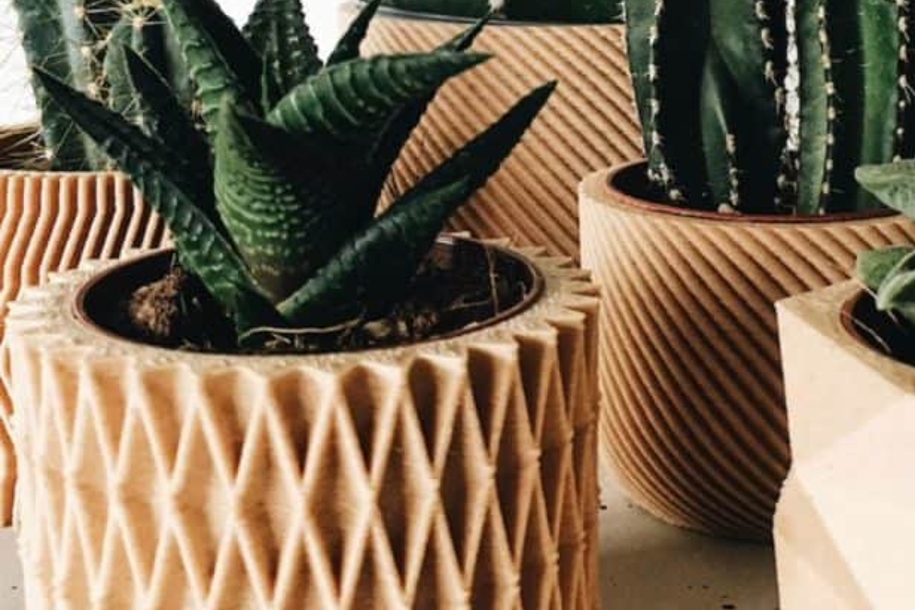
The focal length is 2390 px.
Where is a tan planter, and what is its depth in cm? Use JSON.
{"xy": [705, 344], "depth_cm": 57.5}
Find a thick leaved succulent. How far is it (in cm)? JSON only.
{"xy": [284, 153], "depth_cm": 48.5}
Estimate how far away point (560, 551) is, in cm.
50.8
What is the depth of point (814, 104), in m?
0.58
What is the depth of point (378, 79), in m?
0.47
